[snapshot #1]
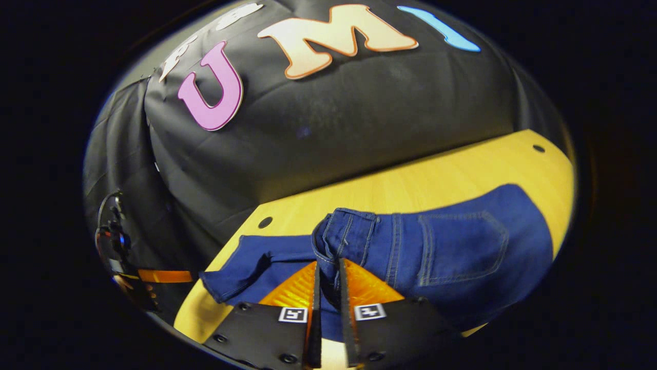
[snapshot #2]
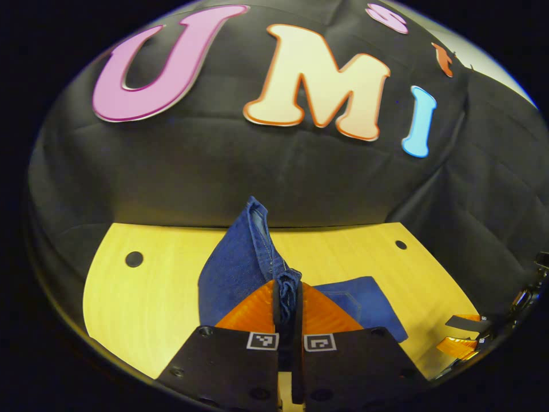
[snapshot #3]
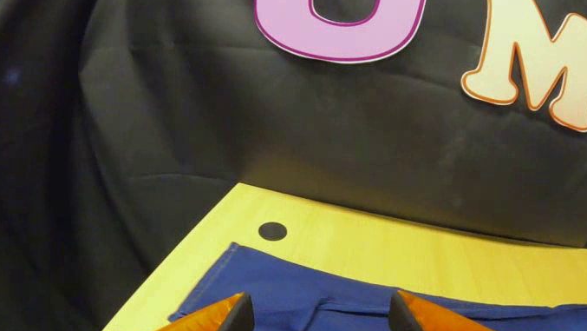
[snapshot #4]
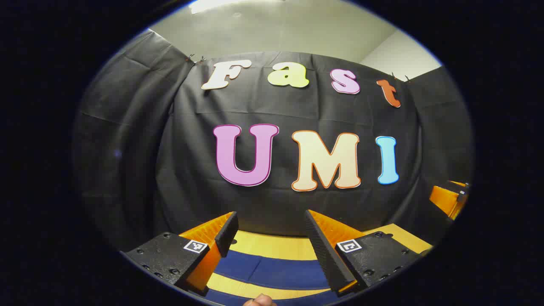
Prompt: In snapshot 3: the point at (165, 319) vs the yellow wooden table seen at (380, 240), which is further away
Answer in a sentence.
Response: Comparing the point at (165, 319) with the yellow wooden table seen at (380, 240), the object at greater depth is the yellow wooden table seen at (380, 240).

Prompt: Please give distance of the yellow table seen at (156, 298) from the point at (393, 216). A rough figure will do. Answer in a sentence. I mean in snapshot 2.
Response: The Euclidean distance from the yellow table seen at (156, 298) to the point at (393, 216) measures 0.81m.

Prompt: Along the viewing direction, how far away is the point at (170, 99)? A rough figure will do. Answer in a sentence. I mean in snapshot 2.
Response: Along the camera's viewing axis, the point at (170, 99) is 0.23m out.

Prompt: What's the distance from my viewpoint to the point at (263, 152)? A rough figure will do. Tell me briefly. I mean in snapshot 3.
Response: The camera is separated from the point at (263, 152) by 0.57m.

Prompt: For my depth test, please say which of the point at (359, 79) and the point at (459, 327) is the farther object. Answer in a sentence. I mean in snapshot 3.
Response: Looking at the point at (359, 79) and the point at (459, 327), the one further back is the point at (359, 79).

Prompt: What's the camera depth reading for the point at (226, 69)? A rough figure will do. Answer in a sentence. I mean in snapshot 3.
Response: In camera coordinates, the point at (226, 69) has a depth of 0.49m.

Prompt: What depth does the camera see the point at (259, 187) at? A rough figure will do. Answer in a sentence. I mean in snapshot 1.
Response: Along the camera's viewing axis, the point at (259, 187) is 0.52m out.

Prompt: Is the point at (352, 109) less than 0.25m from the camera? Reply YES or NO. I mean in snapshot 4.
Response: NO

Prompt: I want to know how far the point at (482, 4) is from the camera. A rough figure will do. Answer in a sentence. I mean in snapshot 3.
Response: Looking through the camera, the point at (482, 4) is about 0.28m away.

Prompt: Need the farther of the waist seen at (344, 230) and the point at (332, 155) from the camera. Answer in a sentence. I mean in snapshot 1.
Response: Given the waist seen at (344, 230) and the point at (332, 155), the farther one from the lens is the point at (332, 155).

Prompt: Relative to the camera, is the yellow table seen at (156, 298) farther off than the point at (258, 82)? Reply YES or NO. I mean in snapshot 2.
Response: YES

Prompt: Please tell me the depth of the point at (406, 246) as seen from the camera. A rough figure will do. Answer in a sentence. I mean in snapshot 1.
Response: The point at (406, 246) has a depth from the camera of 0.17m.

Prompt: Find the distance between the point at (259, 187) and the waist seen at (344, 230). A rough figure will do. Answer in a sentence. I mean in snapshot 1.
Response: The point at (259, 187) and the waist seen at (344, 230) are 0.40m apart.

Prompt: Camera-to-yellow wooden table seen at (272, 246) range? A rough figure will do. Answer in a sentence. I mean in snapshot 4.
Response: Seen from the camera, the yellow wooden table seen at (272, 246) lies at a depth of 0.37m.

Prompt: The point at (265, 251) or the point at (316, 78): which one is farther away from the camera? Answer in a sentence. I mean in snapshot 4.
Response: Given the point at (265, 251) and the point at (316, 78), the farther one from the lens is the point at (316, 78).

